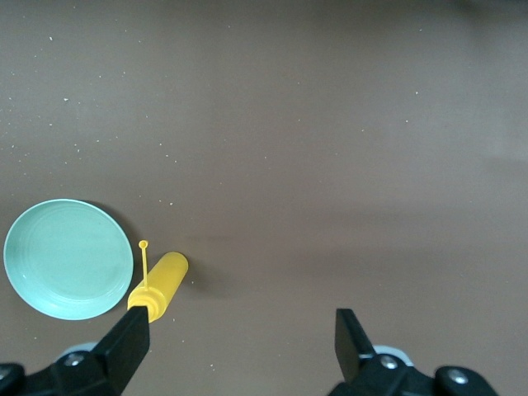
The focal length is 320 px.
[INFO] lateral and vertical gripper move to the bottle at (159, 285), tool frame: 12.1 centimeters to the left and 7.5 centimeters down
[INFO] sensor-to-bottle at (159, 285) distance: 40.0 centimeters
